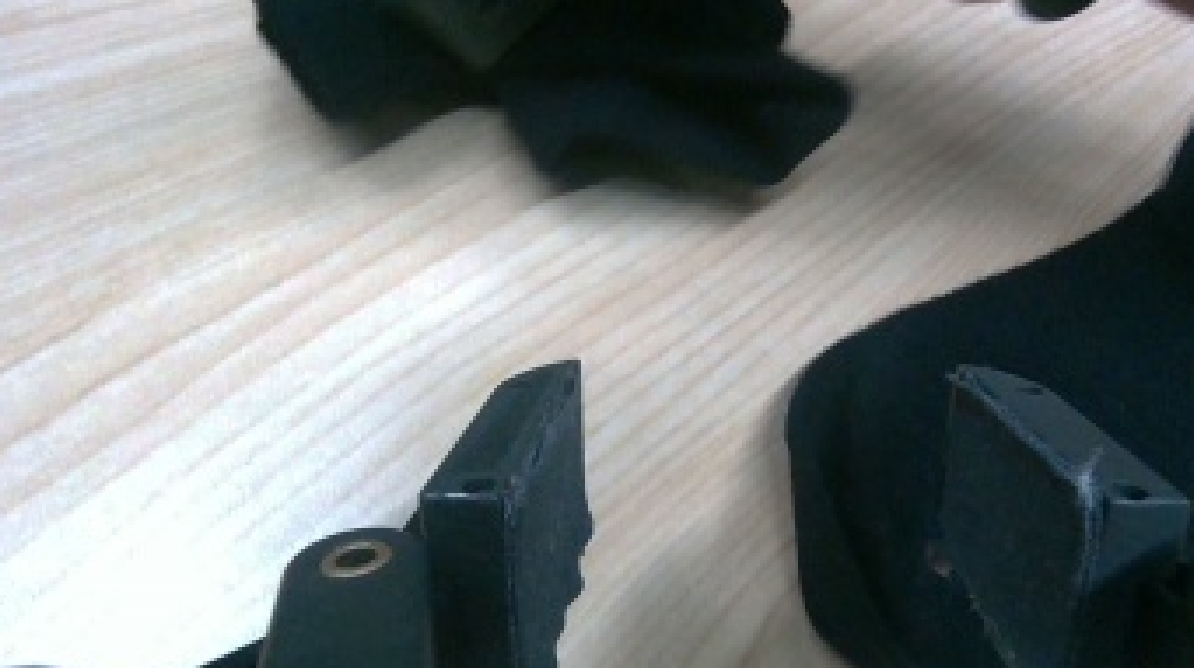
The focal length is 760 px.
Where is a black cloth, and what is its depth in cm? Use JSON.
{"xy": [649, 89], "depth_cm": 17.4}
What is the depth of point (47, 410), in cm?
12.5
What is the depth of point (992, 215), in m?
0.195
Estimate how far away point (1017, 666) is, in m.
0.083
